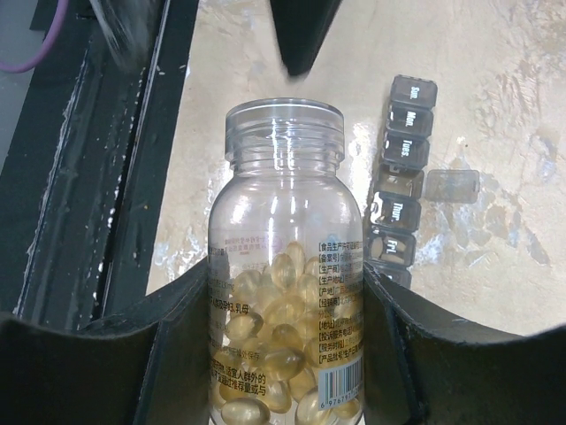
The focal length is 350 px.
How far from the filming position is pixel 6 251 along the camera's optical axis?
29.6 cm

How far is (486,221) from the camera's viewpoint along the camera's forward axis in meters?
0.299

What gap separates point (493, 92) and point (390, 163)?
0.139 metres

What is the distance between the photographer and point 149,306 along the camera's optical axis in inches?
3.39

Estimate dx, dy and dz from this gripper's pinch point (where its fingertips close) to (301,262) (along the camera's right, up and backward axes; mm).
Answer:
(5, 5, 52)

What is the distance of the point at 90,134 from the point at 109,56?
0.288ft

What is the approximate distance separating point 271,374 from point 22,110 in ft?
1.231

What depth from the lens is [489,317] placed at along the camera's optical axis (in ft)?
0.919

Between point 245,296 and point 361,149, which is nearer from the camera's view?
point 245,296

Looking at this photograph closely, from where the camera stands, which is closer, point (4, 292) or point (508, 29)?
point (4, 292)

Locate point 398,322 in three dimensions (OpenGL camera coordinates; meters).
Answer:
(0.026, -0.025, -0.083)

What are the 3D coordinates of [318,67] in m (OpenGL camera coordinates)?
(0.028, 0.148, -0.342)

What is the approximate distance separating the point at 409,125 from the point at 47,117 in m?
0.337

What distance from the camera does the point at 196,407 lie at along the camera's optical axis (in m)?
0.101

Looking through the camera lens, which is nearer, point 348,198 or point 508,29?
point 348,198

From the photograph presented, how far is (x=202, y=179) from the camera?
12.47 inches

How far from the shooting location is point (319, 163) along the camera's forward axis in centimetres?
10.4

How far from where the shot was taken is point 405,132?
0.297 meters

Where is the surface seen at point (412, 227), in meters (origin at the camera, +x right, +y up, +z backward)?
(0.098, -0.007, -0.277)

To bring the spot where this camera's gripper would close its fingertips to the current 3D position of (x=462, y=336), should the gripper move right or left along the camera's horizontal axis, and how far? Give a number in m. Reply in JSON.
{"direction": "right", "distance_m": 0.033}

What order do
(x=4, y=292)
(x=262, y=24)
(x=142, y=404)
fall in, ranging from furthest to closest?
1. (x=262, y=24)
2. (x=4, y=292)
3. (x=142, y=404)

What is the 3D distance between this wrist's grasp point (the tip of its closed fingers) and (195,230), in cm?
17.6

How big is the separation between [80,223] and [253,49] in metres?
0.234

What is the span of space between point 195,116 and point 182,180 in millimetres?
65

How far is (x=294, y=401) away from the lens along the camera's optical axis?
9.5 centimetres

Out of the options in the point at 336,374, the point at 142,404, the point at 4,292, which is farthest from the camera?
the point at 4,292

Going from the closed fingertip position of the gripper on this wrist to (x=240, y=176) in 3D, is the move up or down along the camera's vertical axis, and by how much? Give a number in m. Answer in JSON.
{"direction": "up", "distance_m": 0.031}
